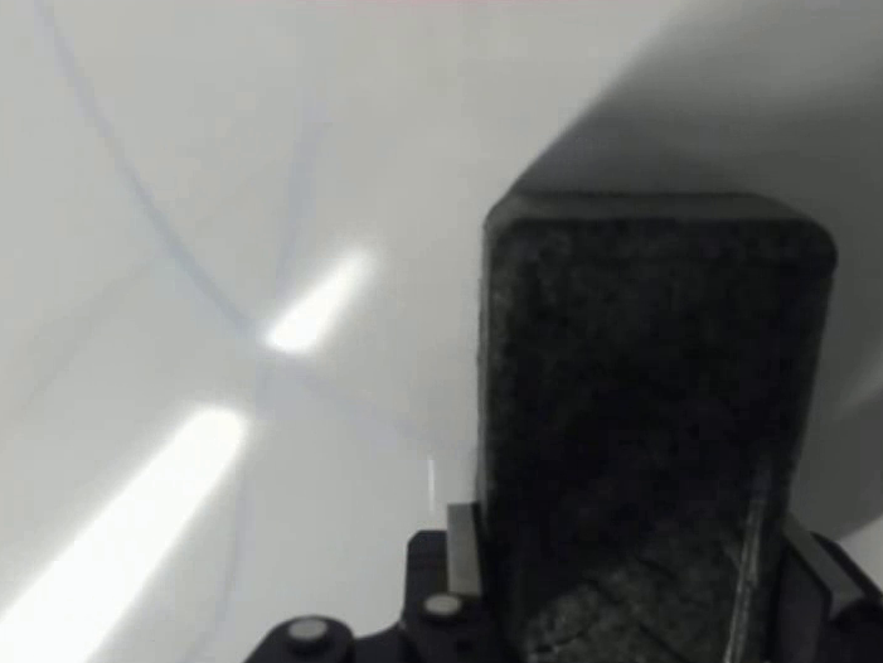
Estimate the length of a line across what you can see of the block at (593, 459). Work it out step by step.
Real size ≈ 4.9 cm
Opposite edges: (479, 445), (790, 483)
Size in the image = √((790 - 479)² + (483 - 445)²) = 313 px
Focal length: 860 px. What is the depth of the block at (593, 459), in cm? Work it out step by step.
Depth = focal length · real size / size in the image = 860 · 4.9 / 313 = 13.5 cm
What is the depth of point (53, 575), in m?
0.182
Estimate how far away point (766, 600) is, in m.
0.144
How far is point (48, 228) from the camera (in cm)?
15.4
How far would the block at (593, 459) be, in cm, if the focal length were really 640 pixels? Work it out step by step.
Depth = focal length · real size / size in the image = 640 · 4.9 / 313 = 10.0 cm
